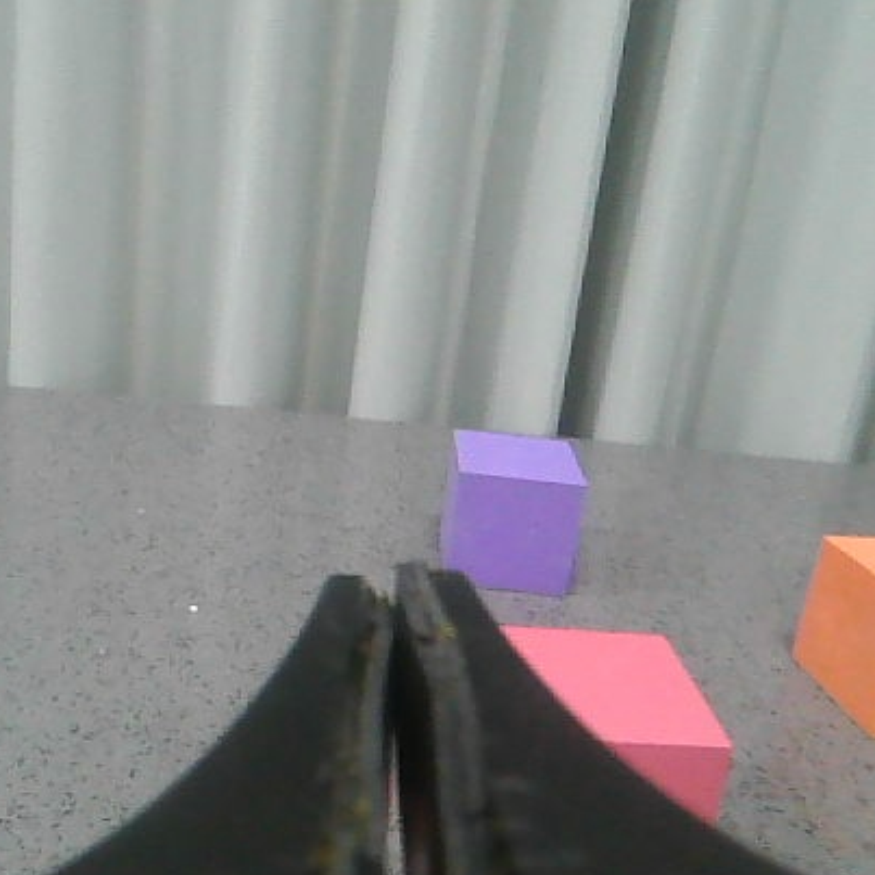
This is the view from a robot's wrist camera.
In terms of distance to the camera, which is greater: the pinkish-red block at (628, 698) or the purple block at (517, 506)?
=> The purple block
Let's figure out how wide the purple block at (517, 506) is. (Unit: millimetres)
=> 64 millimetres
Estimate the real-world distance between the pinkish-red block at (628, 698) and the purple block at (517, 506). (Unit: millimetres)
=> 179 millimetres
